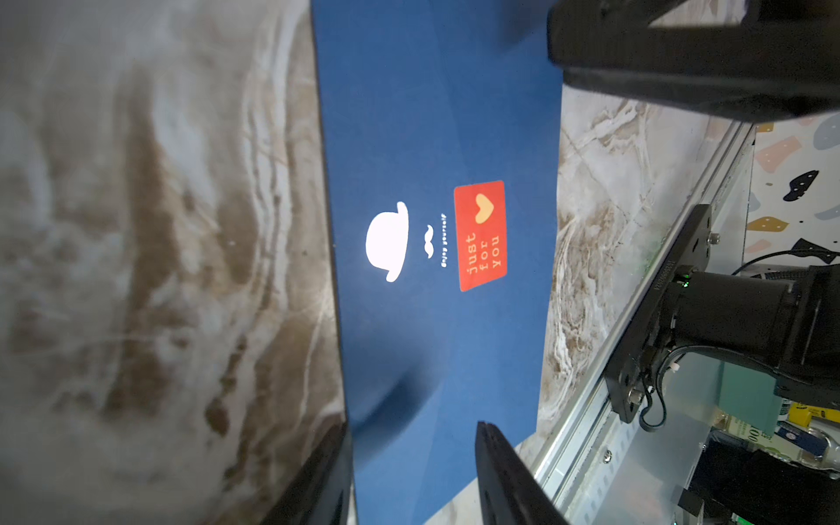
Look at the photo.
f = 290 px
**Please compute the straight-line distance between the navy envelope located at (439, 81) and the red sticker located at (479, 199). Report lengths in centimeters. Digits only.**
4.0

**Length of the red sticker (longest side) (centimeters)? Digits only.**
3.7

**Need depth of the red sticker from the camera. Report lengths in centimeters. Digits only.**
11.1

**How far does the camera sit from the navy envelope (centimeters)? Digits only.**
9.3

